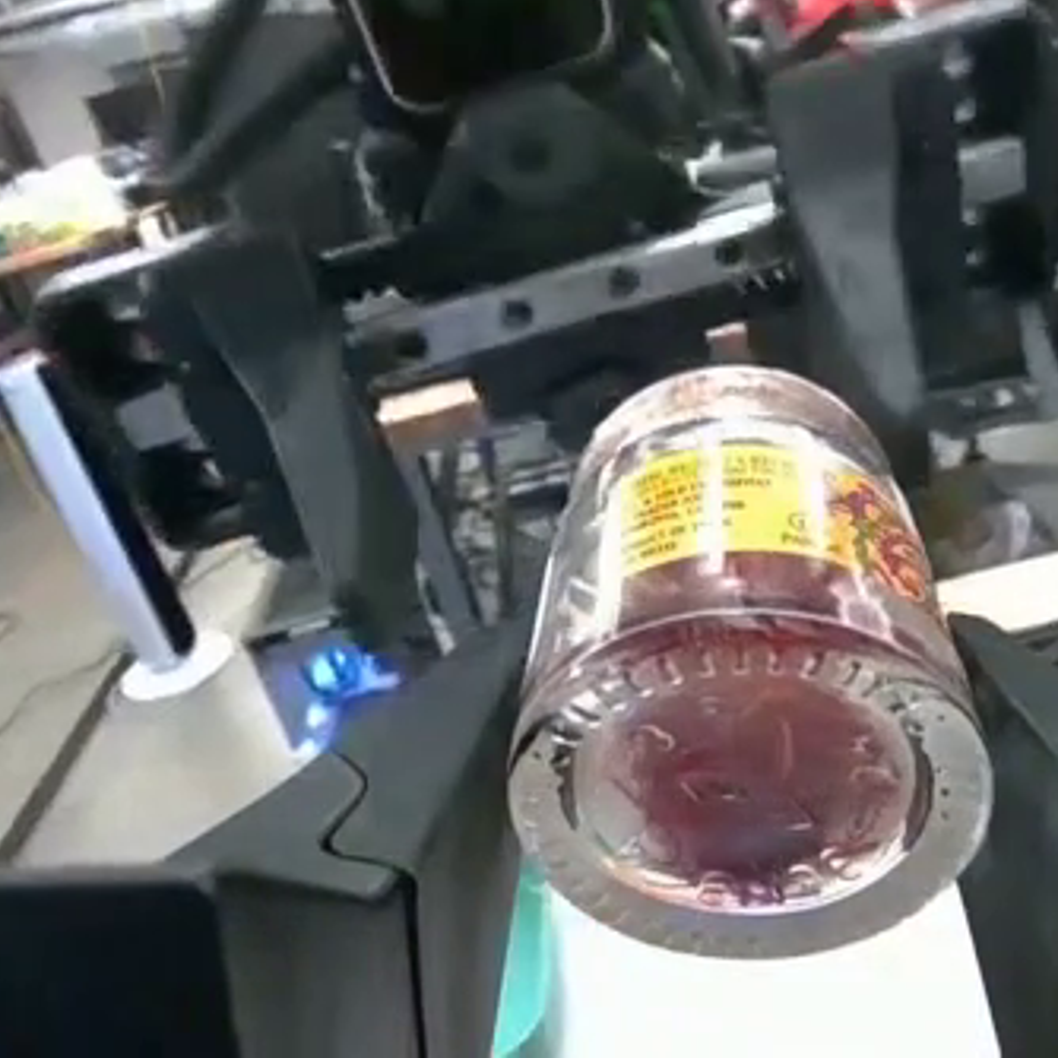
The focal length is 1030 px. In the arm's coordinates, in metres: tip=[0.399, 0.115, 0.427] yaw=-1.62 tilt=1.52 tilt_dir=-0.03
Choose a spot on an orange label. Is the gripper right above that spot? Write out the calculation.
Orange label: at (736, 498)
Going straight down, the gripper lands at: (722, 675)
Error right in the image ≈ 0.005 m
Error up in the image ≈ -0.006 m, ignoring height (the point only appears above the landing spot because of the viewpoint)
Image right, in the arm's axes = (cos(yaw), sin(yaw)) = (cos(-1.62), sin(-1.62)) = (-0.049, -0.999)
Image up, in the arm's axes = (-sin(yaw), cos(yaw)) = (0.999, -0.049)
Move = error right × image right + error up × image up = 0.005 × (-0.049, -0.999) + (-0.006) × (0.999, -0.049) = (-0.006, -0.005) m
Goal = tip + move = (0.399, 0.115) + (-0.006, -0.005) = (0.393, 0.110) m
Distance to move = √((-0.006)² + (-0.005)²) = 0.008 m
Lined up (within 0.02 m)? 0.008 < 0.02, so yes
